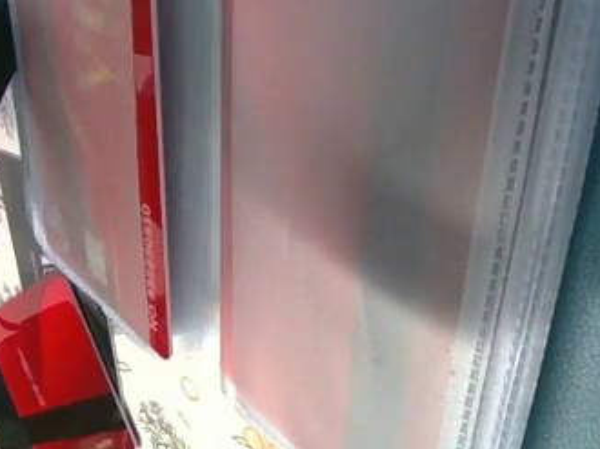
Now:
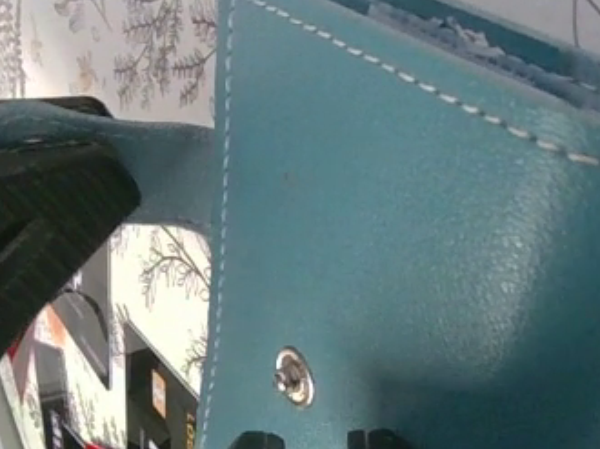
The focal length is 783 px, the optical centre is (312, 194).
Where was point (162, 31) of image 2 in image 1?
out of view
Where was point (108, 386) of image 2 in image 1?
out of view
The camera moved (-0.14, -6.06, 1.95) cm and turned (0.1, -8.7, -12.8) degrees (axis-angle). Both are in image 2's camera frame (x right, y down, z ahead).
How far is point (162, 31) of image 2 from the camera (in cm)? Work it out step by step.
Match in image 1: out of view, so can't triangulate
Depth ~ 17.9 cm
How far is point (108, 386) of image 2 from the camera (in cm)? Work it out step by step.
Match in image 1: out of view, so can't triangulate
Depth ~ 24.6 cm
